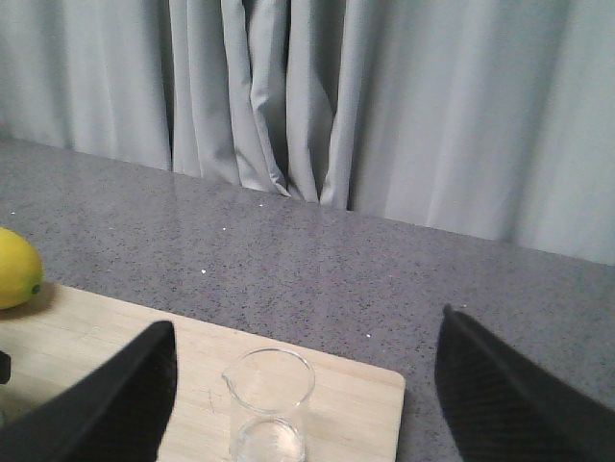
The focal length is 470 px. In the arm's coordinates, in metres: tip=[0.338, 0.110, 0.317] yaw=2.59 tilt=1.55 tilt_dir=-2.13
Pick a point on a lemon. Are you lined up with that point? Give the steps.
Lemon: pixel (20, 260)
Going straight down, the gripper lands: below the image
Offset right in the image ≈ -0.217 m
Offset up in the image ≈ 0.238 m
Image right, in the arm's axes = (cos(yaw), sin(yaw)) = (cos(2.59), sin(2.59)) = (-0.852, 0.524)
Image up, in the arm's axes = (-sin(yaw), cos(yaw)) = (-0.524, -0.852)
Move = offset right · image right + offset up · image up = -0.217 · (-0.852, 0.524) + 0.238 · (-0.524, -0.852) = (0.060, -0.316) m
Goal = tip + move = (0.338, 0.110) + (0.060, -0.316) = (0.398, -0.206) m
Distance to move = √(0.060² + (-0.316)²) = 0.322 m
Lined up (within 0.02 m)? 0.322 ≥ 0.02, so no
